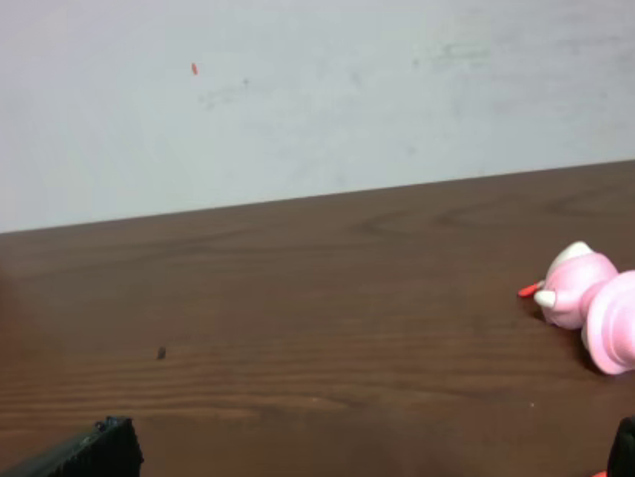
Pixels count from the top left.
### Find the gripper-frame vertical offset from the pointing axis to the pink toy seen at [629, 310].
You'd move 7.9 cm down.

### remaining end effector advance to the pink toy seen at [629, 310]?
Approximately 18.2 cm.

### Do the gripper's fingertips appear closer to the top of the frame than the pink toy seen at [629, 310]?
No.

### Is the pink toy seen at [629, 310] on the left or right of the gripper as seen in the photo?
The answer is right.

